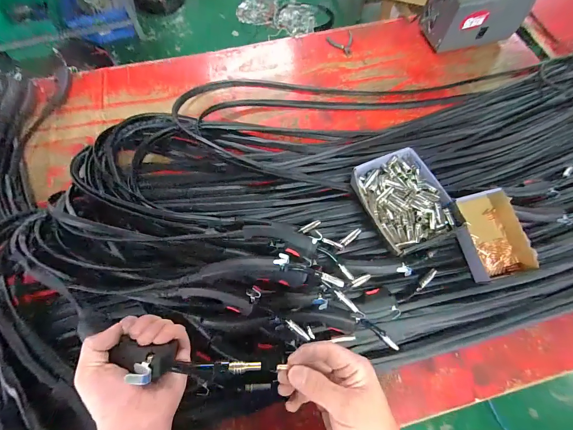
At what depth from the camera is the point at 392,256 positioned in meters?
0.671

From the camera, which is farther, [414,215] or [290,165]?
[290,165]

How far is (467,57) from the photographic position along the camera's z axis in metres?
1.015

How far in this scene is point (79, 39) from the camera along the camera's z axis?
207.3 centimetres

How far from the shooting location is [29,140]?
0.860m

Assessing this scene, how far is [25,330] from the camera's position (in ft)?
2.022

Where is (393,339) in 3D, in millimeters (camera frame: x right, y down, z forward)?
(241, 280, 654)

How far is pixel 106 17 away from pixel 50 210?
213.8cm

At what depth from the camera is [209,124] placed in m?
0.885

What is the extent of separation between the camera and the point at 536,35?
1.162 metres

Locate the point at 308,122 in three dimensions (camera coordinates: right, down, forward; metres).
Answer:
(0.069, -0.294, 0.927)

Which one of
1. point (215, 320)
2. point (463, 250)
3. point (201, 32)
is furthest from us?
point (201, 32)

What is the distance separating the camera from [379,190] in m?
0.736

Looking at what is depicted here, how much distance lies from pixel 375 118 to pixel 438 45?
40.1cm

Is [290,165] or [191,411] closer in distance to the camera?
[191,411]

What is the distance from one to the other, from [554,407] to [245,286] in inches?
66.39

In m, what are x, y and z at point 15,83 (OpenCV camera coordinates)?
(-0.864, -0.420, 0.928)

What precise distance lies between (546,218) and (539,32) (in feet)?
2.918

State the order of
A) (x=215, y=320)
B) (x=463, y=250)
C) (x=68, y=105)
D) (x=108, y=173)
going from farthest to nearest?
(x=68, y=105), (x=108, y=173), (x=463, y=250), (x=215, y=320)

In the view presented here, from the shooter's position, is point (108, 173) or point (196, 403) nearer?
point (196, 403)

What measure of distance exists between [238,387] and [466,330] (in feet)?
1.749

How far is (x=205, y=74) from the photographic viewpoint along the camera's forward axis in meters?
1.009

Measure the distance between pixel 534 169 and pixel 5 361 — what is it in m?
1.371
